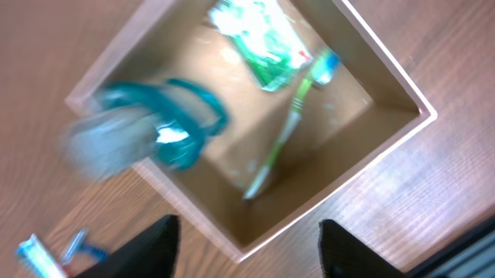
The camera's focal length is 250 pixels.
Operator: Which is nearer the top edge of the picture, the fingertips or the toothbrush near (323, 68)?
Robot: the toothbrush near (323, 68)
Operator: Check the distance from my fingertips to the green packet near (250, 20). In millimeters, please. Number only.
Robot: 197
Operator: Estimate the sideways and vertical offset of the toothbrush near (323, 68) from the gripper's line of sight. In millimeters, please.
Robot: right by 79; up by 24
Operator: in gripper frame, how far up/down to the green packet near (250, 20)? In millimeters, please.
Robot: up by 70
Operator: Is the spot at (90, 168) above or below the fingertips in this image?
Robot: above
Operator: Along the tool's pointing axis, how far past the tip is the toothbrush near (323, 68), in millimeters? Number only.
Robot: 199
